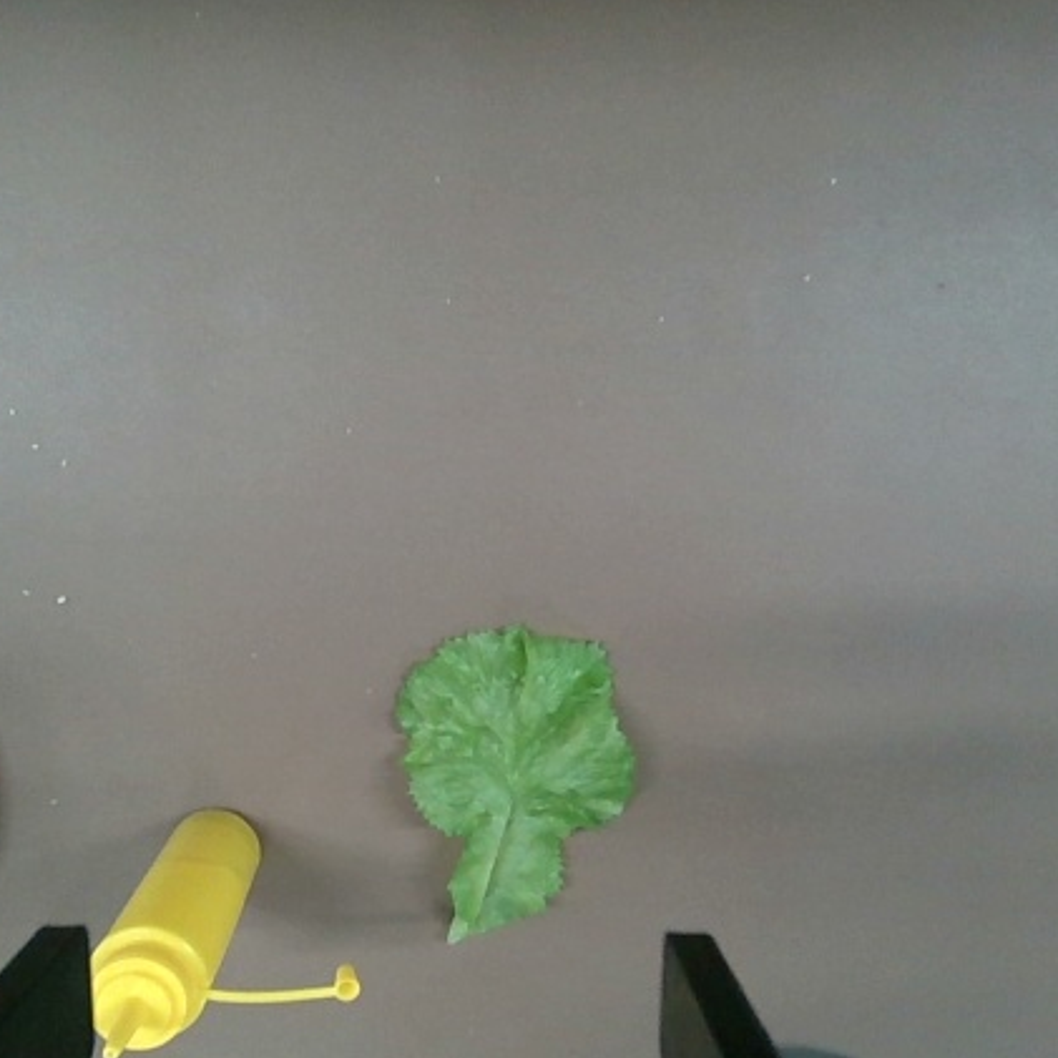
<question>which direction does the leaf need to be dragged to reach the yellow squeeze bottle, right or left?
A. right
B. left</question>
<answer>B. left</answer>
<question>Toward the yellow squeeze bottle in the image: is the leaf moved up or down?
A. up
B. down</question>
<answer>B. down</answer>
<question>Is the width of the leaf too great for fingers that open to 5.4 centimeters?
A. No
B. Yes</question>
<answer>B. Yes</answer>
